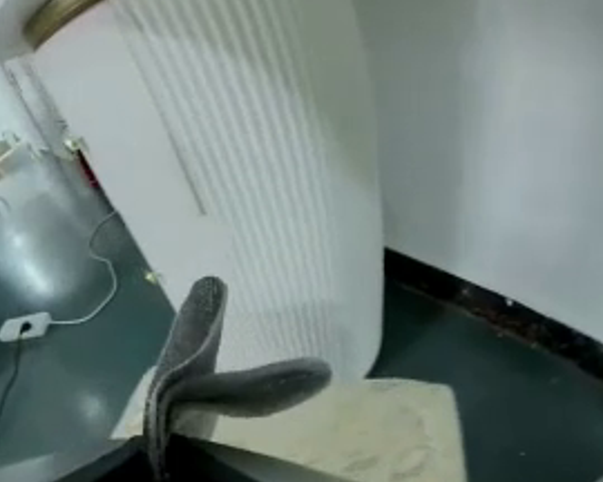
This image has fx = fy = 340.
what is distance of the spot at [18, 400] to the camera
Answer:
663 mm
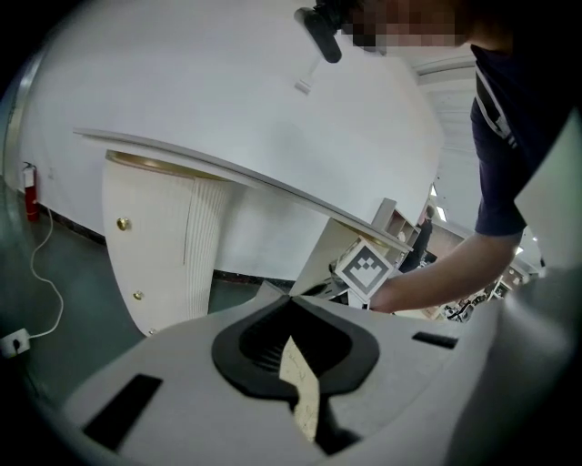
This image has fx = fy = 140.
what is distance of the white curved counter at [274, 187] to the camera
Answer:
242 mm
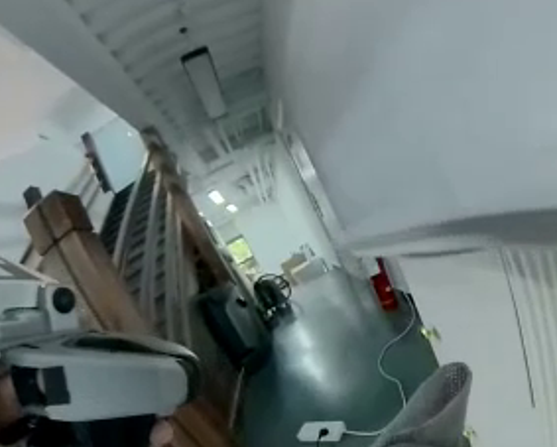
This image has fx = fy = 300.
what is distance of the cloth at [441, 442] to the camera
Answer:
77 mm
